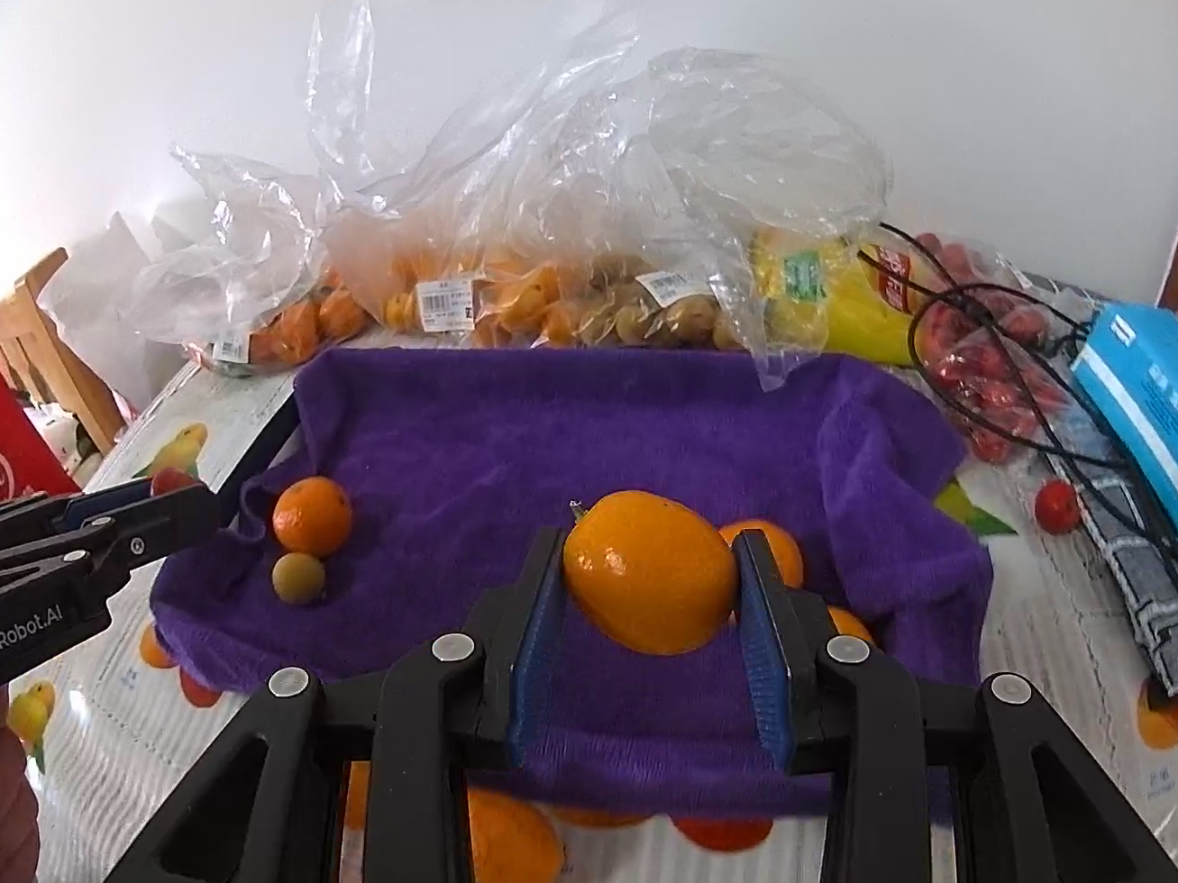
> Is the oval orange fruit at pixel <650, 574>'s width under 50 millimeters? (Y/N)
Y
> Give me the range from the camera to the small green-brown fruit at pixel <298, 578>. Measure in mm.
205 millimeters
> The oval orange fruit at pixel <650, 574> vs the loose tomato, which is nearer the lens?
the oval orange fruit
